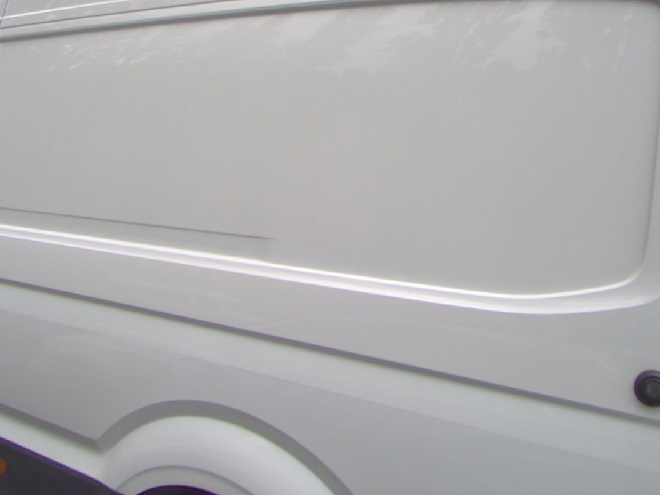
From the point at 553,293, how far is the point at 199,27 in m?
1.15

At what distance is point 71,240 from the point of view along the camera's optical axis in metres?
1.97

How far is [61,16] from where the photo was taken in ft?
7.22

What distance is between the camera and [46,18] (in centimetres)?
221

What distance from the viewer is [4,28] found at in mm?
2337

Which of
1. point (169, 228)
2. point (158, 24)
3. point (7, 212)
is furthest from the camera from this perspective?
point (7, 212)

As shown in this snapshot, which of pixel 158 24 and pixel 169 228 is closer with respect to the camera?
pixel 169 228

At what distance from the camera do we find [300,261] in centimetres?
159

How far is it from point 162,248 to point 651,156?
119cm

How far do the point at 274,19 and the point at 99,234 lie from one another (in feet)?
2.88

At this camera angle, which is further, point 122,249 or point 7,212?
point 7,212

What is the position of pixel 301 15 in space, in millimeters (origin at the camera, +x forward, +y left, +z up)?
(1442, 68, 532)

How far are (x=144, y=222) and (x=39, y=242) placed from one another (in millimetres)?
568

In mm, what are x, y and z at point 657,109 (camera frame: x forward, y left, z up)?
(1021, -540, 219)

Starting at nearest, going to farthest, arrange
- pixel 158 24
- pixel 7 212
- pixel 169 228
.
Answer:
pixel 169 228, pixel 158 24, pixel 7 212

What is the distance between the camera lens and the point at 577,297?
1258mm

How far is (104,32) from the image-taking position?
2.05m

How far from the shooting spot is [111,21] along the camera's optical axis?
2.01 metres

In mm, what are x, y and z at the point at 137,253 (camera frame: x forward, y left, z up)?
(1855, 594, -17)

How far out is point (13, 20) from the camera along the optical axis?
233 centimetres

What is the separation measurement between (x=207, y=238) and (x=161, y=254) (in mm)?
402

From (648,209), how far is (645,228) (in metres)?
0.03
